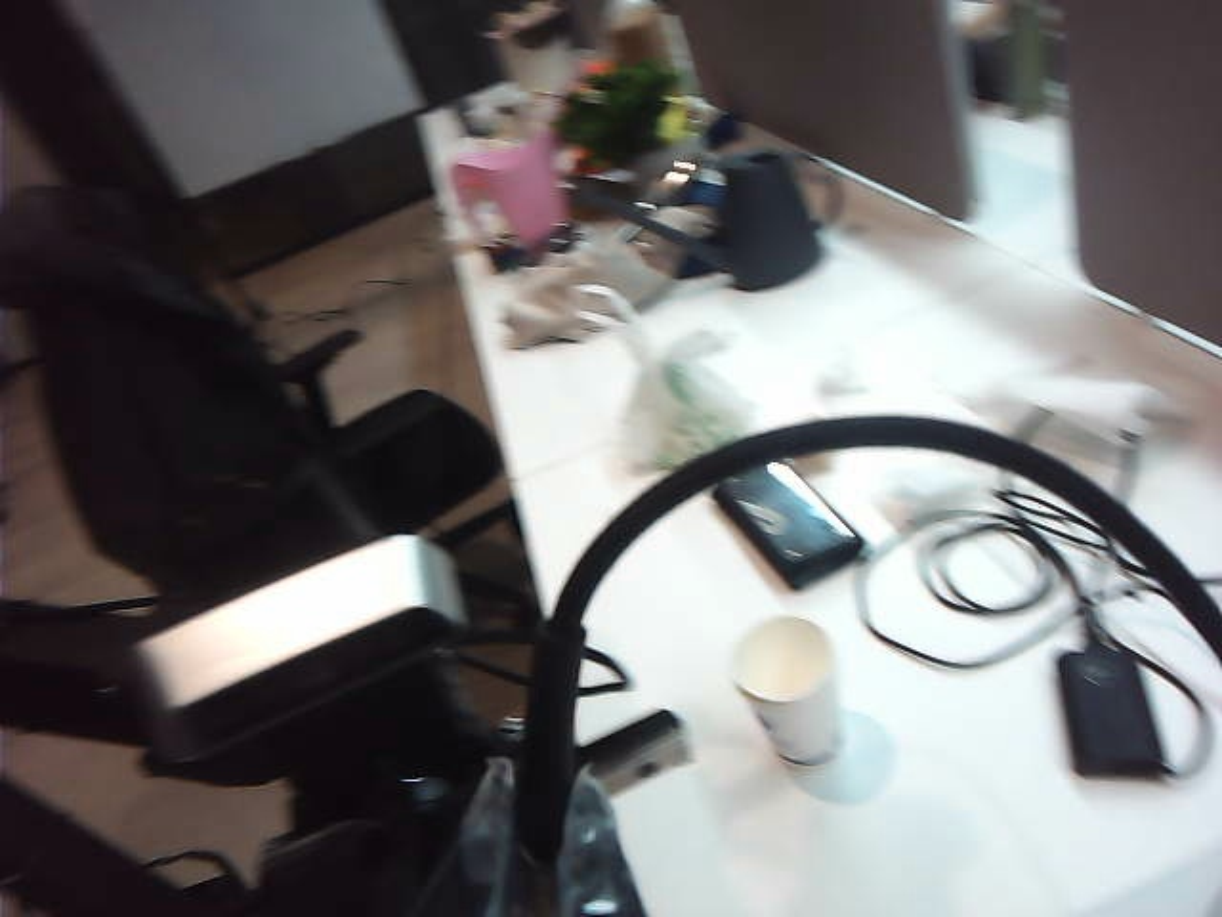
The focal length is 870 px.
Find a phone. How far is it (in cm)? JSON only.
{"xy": [804, 539], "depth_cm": 78.6}
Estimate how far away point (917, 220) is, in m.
1.294
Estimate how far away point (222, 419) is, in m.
1.473
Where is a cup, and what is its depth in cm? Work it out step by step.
Position in the image: (783, 658)
Opposite edges: (778, 617), (793, 763)
Size in pixels = √((793 - 778)² + (763 - 617)²) = 147 px
Physical size ≈ 10.3 cm
Depth = focal length × physical size / size in pixels = 870 × 10.3 / 147 = 61.0 cm
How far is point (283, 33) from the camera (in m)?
3.634
